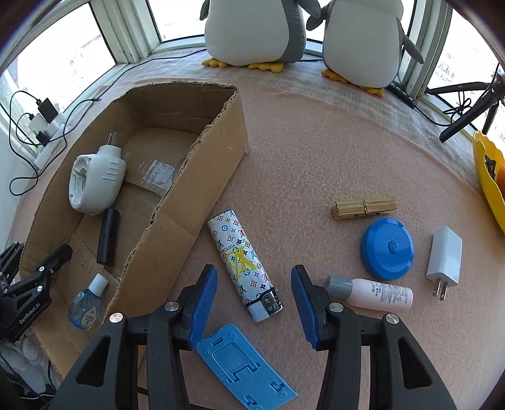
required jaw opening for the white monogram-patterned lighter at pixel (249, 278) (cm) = 2.2
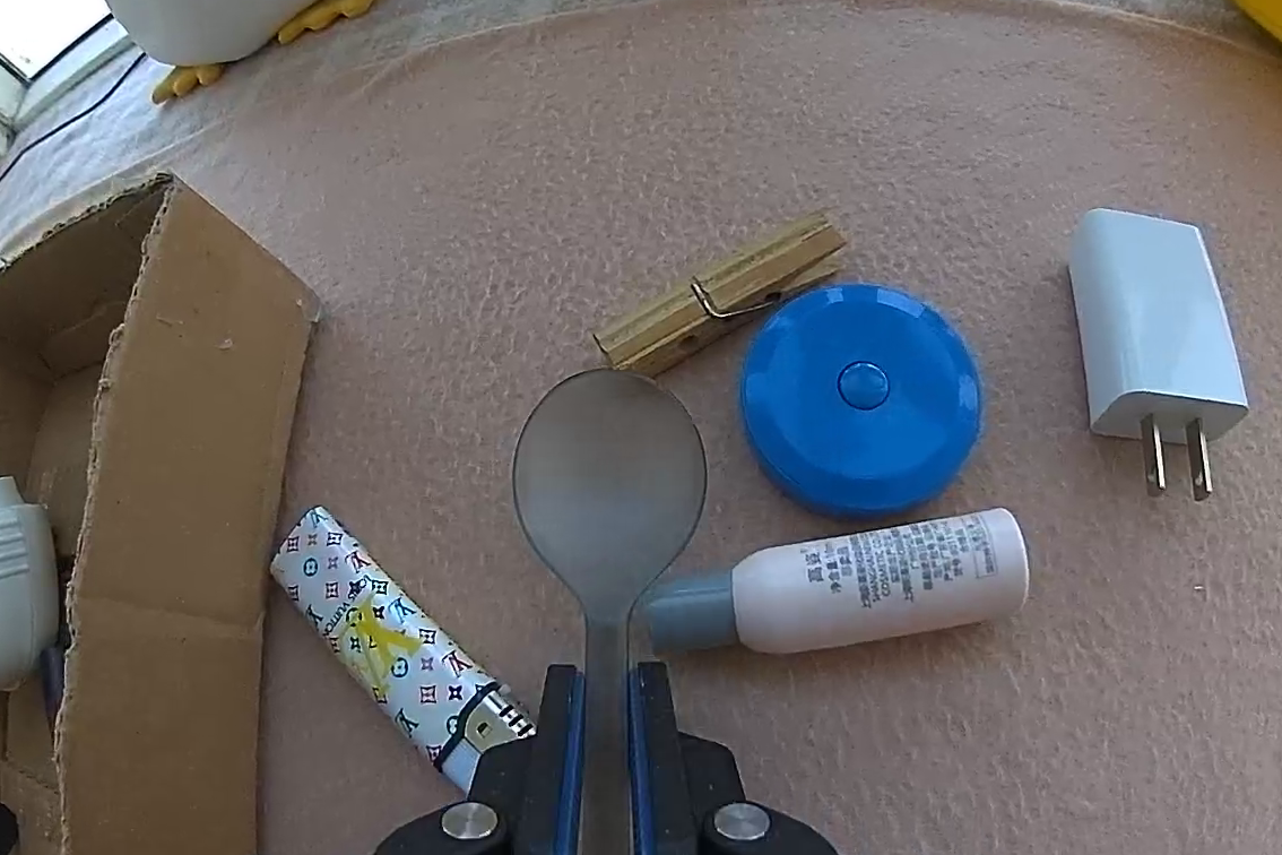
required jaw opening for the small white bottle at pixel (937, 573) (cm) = 1.9
